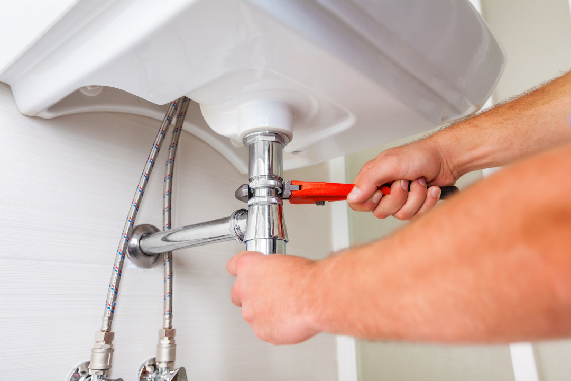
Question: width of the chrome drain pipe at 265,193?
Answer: 3.1cm

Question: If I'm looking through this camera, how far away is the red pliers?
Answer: 50.2cm

